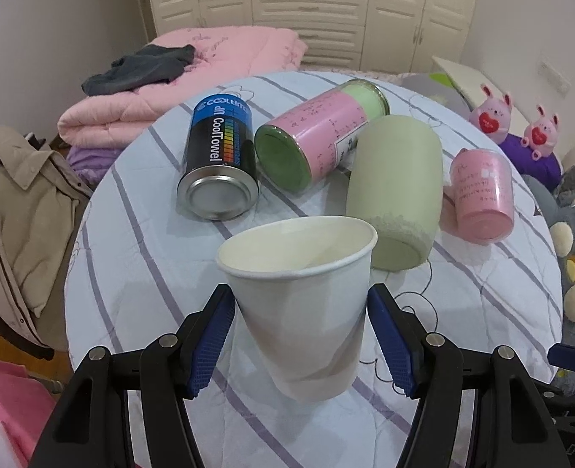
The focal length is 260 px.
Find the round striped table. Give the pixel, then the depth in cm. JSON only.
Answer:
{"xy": [144, 265], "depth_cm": 19.2}

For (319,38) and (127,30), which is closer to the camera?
(319,38)

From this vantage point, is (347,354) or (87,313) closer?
(347,354)

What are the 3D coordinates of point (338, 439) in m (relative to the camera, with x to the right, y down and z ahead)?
(0.030, 0.129, 0.123)

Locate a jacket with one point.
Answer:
(5,214)

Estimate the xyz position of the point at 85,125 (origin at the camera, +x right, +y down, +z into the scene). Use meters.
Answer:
(-0.820, -0.417, 0.739)

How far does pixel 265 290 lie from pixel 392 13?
1.99 metres

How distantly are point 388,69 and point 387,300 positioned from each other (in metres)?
2.05

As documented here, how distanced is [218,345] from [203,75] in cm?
90.4

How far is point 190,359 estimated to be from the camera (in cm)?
6.9

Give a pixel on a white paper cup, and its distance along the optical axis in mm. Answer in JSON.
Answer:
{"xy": [304, 307], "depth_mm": 91}

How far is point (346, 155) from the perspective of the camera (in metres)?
0.22

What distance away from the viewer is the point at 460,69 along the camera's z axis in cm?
107.7

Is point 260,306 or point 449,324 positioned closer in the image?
point 260,306

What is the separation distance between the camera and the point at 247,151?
7.74 inches

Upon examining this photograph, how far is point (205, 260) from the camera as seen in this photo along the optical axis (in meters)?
0.20

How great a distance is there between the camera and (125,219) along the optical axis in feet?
0.72

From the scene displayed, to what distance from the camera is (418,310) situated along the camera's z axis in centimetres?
16.7

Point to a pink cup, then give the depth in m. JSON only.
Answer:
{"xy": [481, 197], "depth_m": 0.165}

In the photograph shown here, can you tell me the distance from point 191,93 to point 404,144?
2.450 feet

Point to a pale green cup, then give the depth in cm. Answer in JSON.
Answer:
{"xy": [397, 193], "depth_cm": 15.1}

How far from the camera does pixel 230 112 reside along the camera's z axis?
20.9 centimetres

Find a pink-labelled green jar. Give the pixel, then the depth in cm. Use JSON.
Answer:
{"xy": [317, 138], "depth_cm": 18.9}
